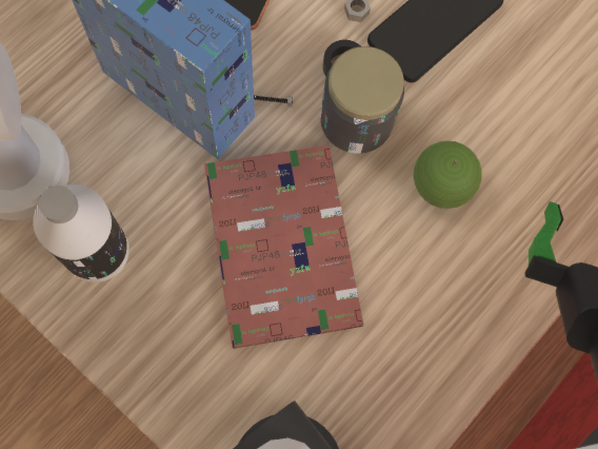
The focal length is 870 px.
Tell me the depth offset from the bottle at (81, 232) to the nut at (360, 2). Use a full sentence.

The depth offset of the nut at (360, 2) relative to the bottle at (81, 232) is 21.6 centimeters.

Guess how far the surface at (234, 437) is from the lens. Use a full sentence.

Seen from the camera, the surface at (234, 437) lies at a depth of 86.1 centimeters.

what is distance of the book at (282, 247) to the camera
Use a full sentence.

From where the picture was taken, the book at (282, 247) is about 90.2 centimeters away.

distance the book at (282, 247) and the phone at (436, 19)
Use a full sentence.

The segment joining the book at (282, 247) and the phone at (436, 19) has a length of 31.8 centimeters.

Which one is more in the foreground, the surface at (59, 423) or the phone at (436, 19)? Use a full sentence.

The nearer to the camera, of the surface at (59, 423) and the phone at (436, 19), is the phone at (436, 19).

